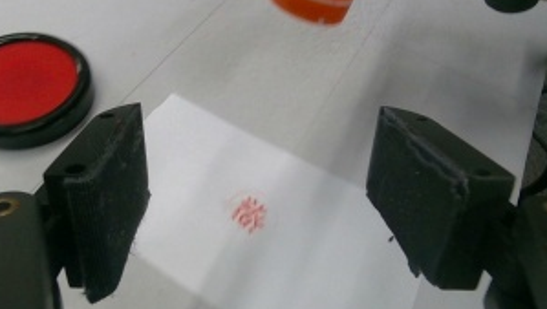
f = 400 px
closer to camera (the sheet at (284, 273) vs the point at (119, 61)) - The sheet at (284, 273).
viewer distance to the paper at (317, 262) - 17.5 cm.
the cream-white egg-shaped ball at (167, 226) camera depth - No cream-white egg-shaped ball in this image.
